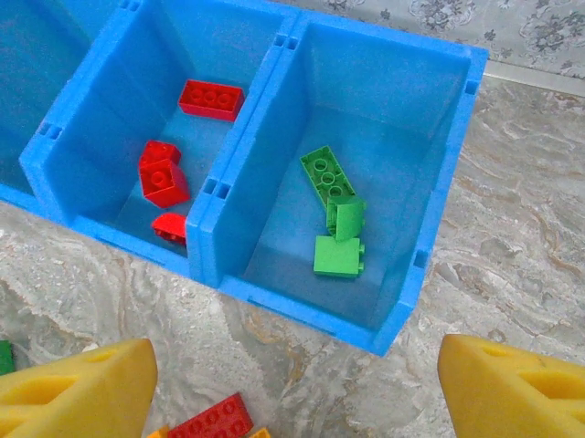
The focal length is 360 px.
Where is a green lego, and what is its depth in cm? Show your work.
Pixel: (335, 257)
Edges: (314, 254), (360, 257)
Apparent size = √((360 - 314)² + (257 - 254)²) = 46 px
Physical size ≈ 3.9 cm
Distance = focal length × physical size / apparent size = 360 × 3.9 / 46 = 30.5 cm
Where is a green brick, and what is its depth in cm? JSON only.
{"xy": [344, 209], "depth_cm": 29.9}
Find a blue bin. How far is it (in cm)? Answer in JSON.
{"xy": [47, 36], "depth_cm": 39.5}
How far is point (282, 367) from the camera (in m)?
0.321
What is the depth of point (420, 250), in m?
0.227
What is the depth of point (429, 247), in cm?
22.8
